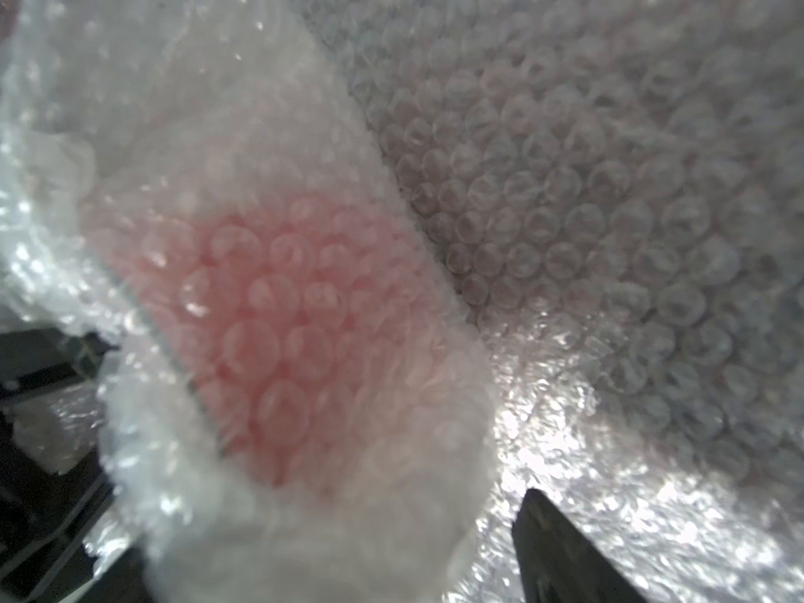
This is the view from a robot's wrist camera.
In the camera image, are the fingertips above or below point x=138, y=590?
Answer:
above
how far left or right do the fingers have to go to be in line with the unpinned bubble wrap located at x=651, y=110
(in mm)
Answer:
right 69
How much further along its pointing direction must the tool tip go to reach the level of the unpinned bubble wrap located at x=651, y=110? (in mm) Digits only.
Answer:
41
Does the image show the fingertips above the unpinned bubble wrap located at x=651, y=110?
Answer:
no
